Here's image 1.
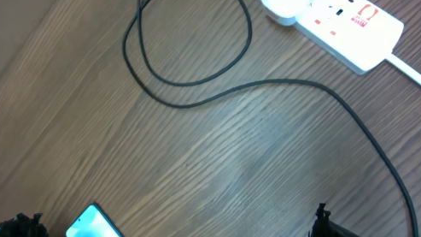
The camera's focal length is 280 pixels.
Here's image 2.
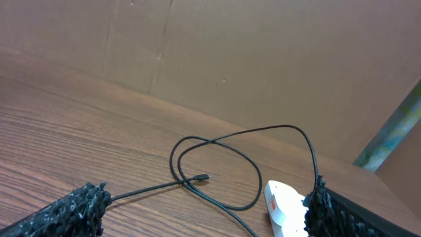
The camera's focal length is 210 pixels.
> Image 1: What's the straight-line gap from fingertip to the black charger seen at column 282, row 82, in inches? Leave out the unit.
12
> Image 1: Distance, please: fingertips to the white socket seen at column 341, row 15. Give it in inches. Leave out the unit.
13
